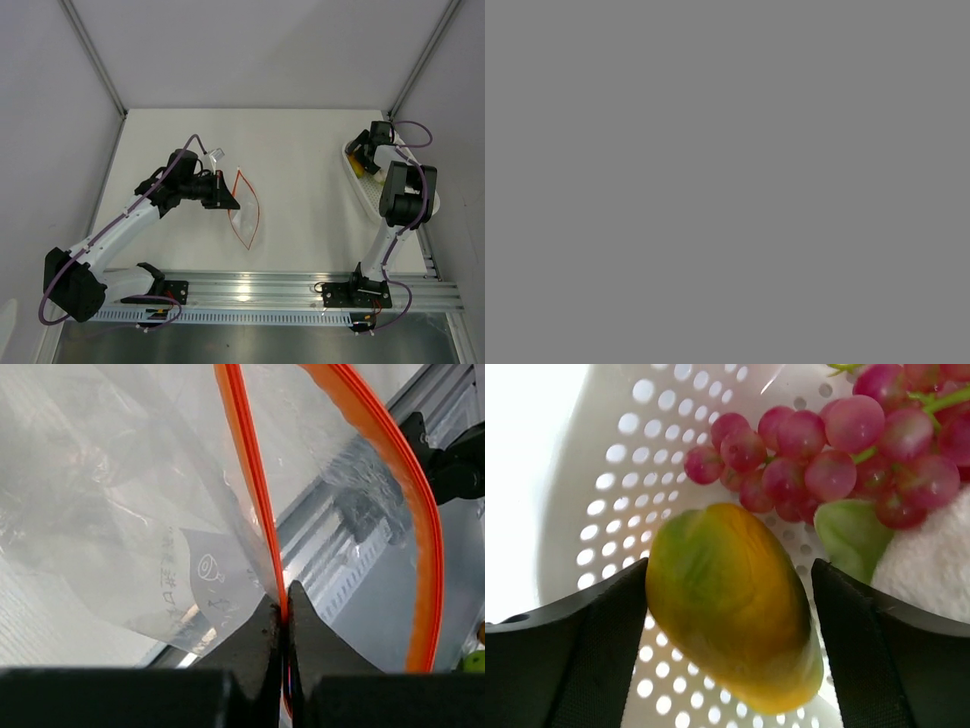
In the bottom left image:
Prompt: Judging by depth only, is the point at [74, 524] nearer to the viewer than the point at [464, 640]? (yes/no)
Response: yes

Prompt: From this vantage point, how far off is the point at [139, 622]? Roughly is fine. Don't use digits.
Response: fourteen inches

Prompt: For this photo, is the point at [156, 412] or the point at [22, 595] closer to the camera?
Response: the point at [22, 595]

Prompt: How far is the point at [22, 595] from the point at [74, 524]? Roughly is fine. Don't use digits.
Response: two inches

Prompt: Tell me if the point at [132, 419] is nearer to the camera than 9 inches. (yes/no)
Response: no

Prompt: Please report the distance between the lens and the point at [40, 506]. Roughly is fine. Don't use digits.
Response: eleven inches

